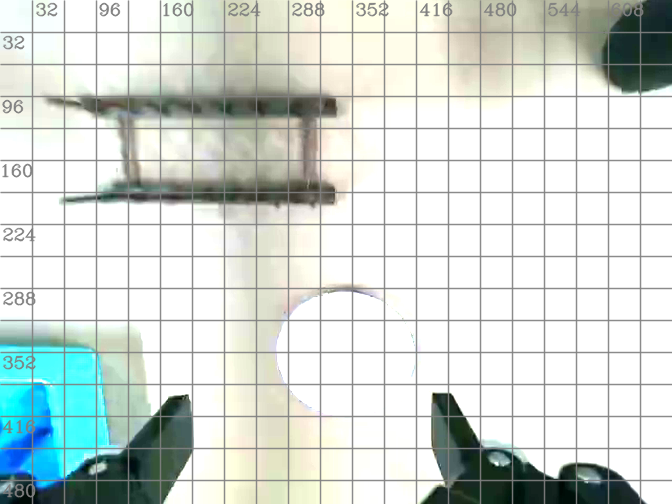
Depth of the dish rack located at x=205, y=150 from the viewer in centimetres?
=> 52.5 cm.
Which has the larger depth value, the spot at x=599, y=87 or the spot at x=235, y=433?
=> The spot at x=235, y=433.
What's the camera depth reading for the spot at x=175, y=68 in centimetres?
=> Around 50.5 cm.
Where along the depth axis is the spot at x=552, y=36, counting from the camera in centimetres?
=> About 47.5 cm from the camera.
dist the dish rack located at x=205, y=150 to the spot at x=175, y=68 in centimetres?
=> The distance is about 10.5 cm.
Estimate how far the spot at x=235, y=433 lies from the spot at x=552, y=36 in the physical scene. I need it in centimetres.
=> Roughly 68.5 cm.
